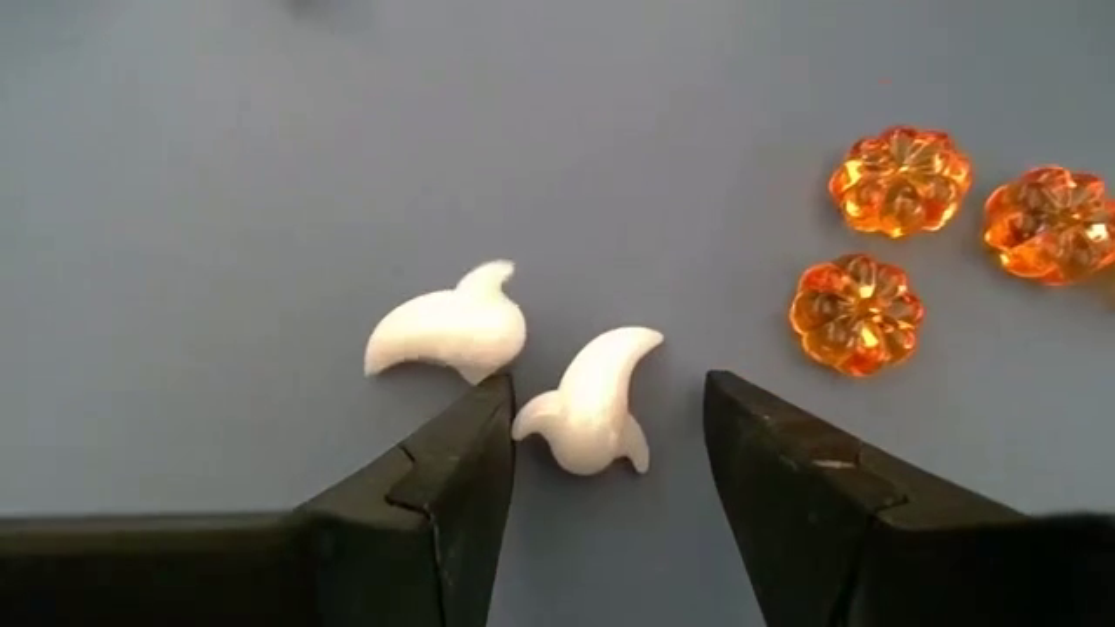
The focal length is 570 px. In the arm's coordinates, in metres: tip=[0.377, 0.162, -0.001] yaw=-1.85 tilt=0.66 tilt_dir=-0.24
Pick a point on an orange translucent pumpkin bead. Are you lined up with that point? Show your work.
Orange translucent pumpkin bead: pixel (899, 182)
Going straight down, the gripper lands at: (609, 411)
Error right in the picture: about 0.056 m
Error up in the picture: about 0.043 m
Picture right, in the arm's axes = (cos(yaw), sin(yaw)) = (cos(-1.85), sin(-1.85)) = (-0.276, -0.961)
Picture up, in the arm's axes = (-sin(yaw), cos(yaw)) = (0.961, -0.276)
Move = error right * picture right + error up * picture up = 0.056 * (-0.276, -0.961) + 0.043 * (0.961, -0.276) = (0.026, -0.066) m
New position = tip + move = (0.377, 0.162) + (0.026, -0.066) = (0.403, 0.096) m
Length of the move = sqrt(0.026^2 + (-0.066)^2) = 0.071 m
Lined up (within 0.02 m)? 0.071 >= 0.02, so no
